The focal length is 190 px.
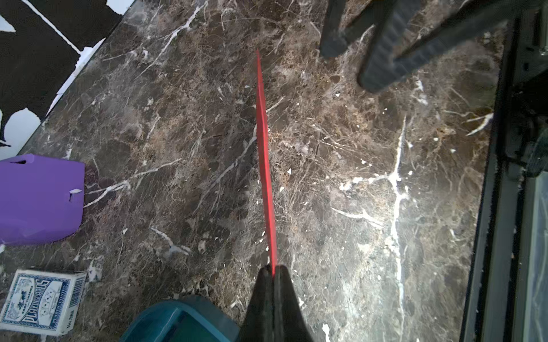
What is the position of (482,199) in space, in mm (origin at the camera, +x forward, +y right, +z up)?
(264, 295, -43)

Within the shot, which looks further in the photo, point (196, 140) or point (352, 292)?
point (196, 140)

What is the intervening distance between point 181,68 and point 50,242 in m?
0.336

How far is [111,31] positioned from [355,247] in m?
0.607

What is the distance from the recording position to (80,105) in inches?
14.06

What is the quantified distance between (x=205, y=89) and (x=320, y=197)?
0.866ft

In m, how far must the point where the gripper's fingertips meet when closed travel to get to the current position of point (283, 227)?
0.183

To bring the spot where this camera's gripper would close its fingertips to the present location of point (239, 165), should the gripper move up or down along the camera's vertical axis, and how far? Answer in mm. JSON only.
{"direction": "up", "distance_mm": 51}

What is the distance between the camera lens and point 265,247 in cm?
26.8

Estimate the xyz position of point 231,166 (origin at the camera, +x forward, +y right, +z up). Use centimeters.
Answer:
(30.5, -6.0, -0.1)

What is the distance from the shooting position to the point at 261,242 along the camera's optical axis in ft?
0.887

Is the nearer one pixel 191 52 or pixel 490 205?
pixel 490 205

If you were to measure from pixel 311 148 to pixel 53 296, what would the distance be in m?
0.401

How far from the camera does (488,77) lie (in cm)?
31.2

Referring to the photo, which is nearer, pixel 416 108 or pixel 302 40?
pixel 416 108

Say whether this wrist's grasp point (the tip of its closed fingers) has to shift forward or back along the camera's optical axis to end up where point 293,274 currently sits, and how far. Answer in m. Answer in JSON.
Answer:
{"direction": "forward", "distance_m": 0.162}

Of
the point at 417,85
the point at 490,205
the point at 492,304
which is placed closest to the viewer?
the point at 492,304

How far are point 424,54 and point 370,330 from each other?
11.13 inches

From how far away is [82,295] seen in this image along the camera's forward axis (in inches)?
10.54

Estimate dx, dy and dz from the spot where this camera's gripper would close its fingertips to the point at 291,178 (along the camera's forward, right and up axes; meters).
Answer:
(0.197, 0.034, 0.032)

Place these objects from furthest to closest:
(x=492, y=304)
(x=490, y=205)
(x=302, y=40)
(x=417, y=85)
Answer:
(x=302, y=40)
(x=417, y=85)
(x=490, y=205)
(x=492, y=304)

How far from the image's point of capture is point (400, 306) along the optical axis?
0.783 feet

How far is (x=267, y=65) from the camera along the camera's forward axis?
0.353 metres

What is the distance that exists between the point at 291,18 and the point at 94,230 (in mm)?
486

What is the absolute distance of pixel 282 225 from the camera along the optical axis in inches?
10.84

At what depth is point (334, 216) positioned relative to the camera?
0.273 metres

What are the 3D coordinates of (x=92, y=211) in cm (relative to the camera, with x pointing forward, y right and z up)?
(30.0, -27.6, -6.7)
